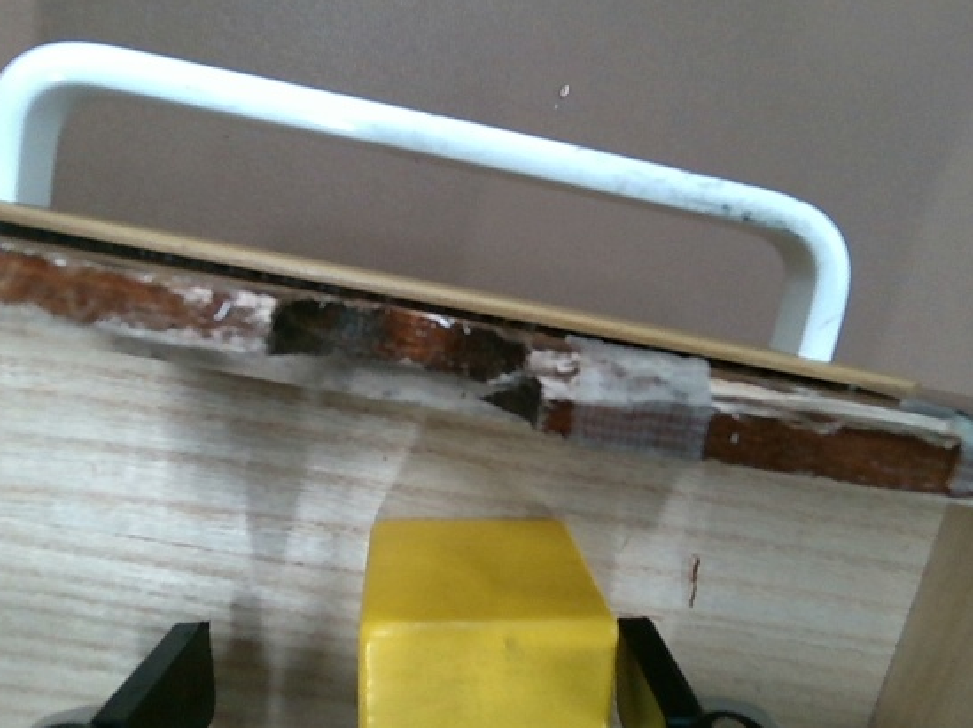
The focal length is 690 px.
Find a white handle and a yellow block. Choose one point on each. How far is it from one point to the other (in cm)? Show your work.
White handle: at (36, 91), depth: about 11.8 cm
Yellow block: at (488, 627), depth: about 12.6 cm
Gap in the image plane: about 12.4 cm
Depth gap = 12.6 - 11.8 = 0.8 cm
Total distance = sqrt(gap in the image plane^2 + depth gap^2) = sqrt(12.4^2 + 0.8^2) = 12.4 cm
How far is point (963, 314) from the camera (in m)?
0.294
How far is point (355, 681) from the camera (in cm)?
18.2
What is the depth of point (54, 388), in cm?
15.8
